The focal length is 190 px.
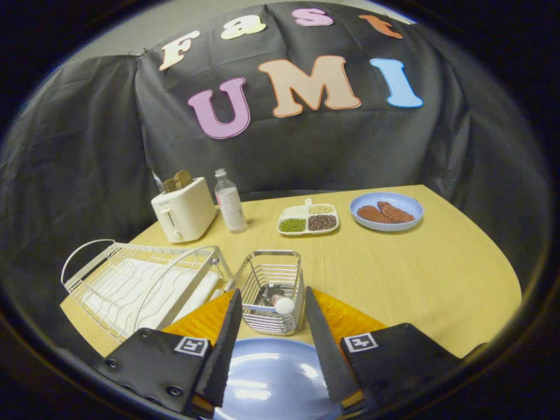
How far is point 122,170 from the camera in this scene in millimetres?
706

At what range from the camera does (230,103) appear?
671 mm

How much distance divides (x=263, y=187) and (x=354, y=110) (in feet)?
1.728

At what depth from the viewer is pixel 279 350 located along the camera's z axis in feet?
0.600

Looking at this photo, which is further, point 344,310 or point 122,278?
point 122,278

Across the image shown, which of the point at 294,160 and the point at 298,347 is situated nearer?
the point at 298,347

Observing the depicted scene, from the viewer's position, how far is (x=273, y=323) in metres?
0.193

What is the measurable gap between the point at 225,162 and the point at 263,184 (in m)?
0.207

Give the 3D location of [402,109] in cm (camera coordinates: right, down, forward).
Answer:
(46.8, -44.6, 51.5)

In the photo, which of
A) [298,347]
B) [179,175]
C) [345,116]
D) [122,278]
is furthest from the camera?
[345,116]

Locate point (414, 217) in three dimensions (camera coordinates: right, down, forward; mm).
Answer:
(331, 16, 386)

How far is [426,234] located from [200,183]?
0.645m

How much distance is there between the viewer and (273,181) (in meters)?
0.793

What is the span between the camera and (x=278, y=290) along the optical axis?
276mm

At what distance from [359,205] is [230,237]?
36.5 cm

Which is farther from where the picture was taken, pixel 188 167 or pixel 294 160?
pixel 188 167

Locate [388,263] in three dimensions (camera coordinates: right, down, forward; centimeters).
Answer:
(19.6, 10.7, 29.2)

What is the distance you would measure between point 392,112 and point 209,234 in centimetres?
81.7

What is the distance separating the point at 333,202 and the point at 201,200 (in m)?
0.402

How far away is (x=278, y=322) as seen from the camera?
0.189 meters

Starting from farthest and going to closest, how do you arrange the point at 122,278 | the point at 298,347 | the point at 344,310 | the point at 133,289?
the point at 122,278, the point at 133,289, the point at 298,347, the point at 344,310

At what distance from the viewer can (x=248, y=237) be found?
1.584 ft

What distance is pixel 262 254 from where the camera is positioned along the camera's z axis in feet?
0.832
